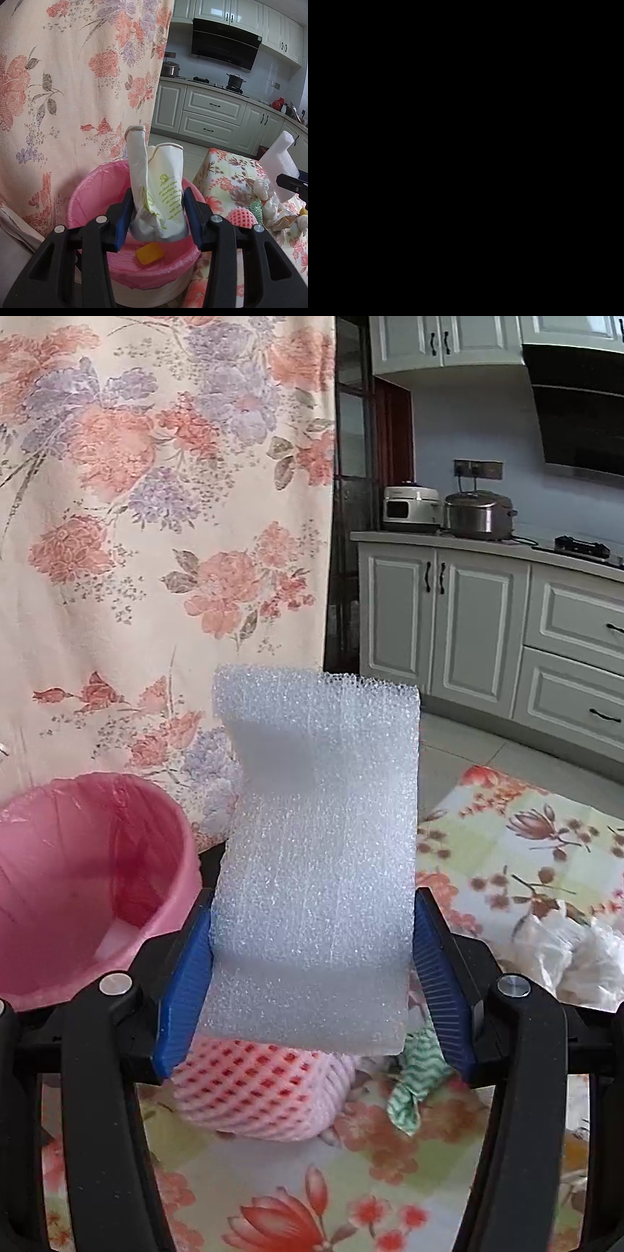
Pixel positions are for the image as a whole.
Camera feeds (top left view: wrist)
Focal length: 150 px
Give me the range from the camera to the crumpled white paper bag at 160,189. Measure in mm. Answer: 108 mm
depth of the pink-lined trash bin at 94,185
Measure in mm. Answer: 277 mm
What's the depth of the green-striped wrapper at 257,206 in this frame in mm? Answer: 286 mm
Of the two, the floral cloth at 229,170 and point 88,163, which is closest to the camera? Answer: Point 88,163
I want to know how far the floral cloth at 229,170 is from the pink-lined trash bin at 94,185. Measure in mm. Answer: 417 mm
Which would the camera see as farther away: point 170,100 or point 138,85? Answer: Point 170,100
